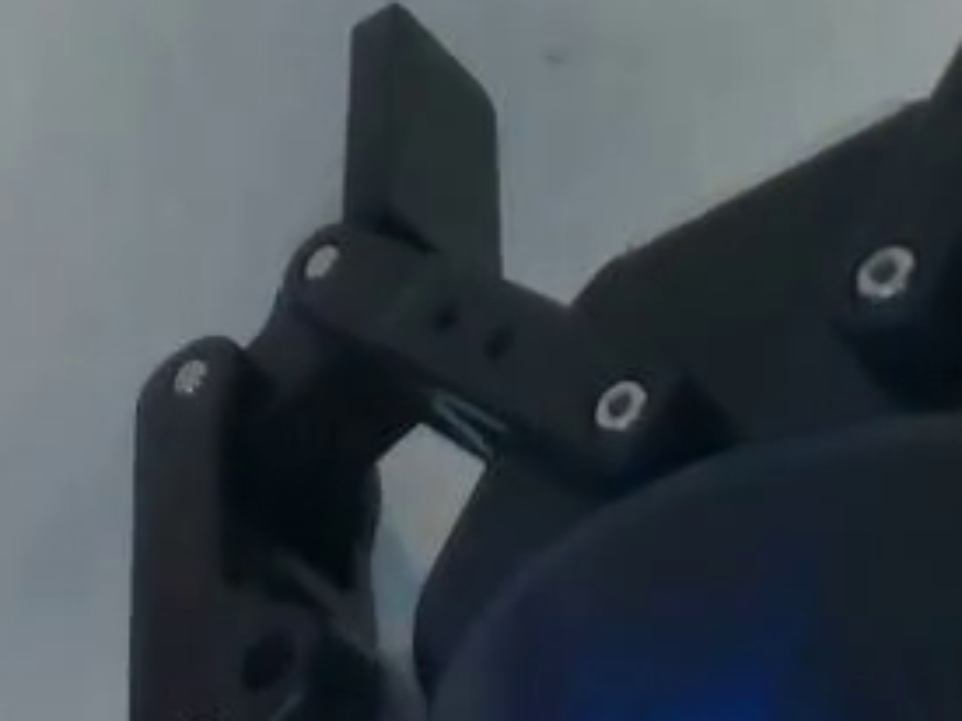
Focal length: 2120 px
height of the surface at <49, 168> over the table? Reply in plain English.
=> Its height is 0 mm.
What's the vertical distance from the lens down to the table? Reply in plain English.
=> It's 312 mm up.
